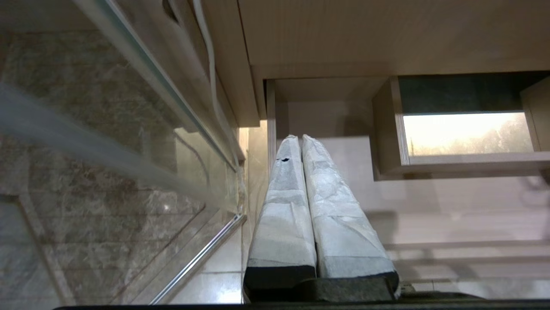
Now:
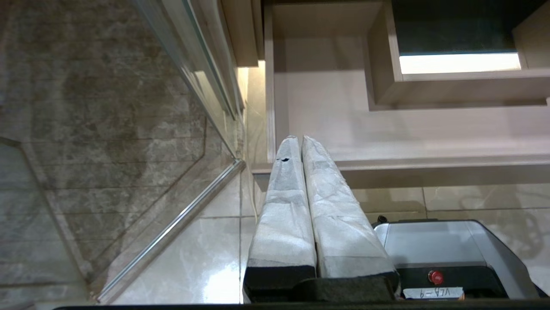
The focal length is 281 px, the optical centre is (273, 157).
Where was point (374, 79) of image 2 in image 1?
[379, 148]
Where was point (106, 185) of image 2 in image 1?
[106, 239]
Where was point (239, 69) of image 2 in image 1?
[239, 128]
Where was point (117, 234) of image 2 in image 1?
[117, 290]
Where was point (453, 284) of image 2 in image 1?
out of view
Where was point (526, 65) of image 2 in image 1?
[534, 134]
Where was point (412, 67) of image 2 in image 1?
[418, 129]
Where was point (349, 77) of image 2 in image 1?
[354, 144]
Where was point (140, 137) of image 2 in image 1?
[140, 188]
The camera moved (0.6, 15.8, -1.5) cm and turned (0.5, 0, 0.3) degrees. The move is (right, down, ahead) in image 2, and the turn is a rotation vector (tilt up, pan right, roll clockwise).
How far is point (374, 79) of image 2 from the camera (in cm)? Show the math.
Match in image 1: (379, 148)
Lens distortion: small
Corrected for the turn = (379, 148) rotated by (-0.5, 0, -0.3) degrees = (379, 150)
Shift in y = 150 − 79 = 71 px
Pixels from centre = 150 − 157 = -7 px
Depth = (focal length × move down − pixels from centre × move ahead) / shift = (281 × 15.8 − (-7) × (-1.5)) / 71 = (4439.8 − 10.5) / 71 = 4429.3 / 71 = 62.4 cm
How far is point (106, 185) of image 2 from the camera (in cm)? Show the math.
Match in image 1: (106, 239)
Lens distortion: small
Corrected for the turn = (106, 239) rotated by (-0.5, 0, -0.3) degrees = (106, 243)
Shift in y = 243 − 185 = 58 px
Pixels from centre = 243 − 157 = 86 px
Depth = (focal length × move down − pixels from centre × move ahead) / shift = (281 × 15.8 − 86 × (-1.5)) / 58 = (4439.8 − (-129)) / 58 = 4568.8 / 58 = 78.8 cm
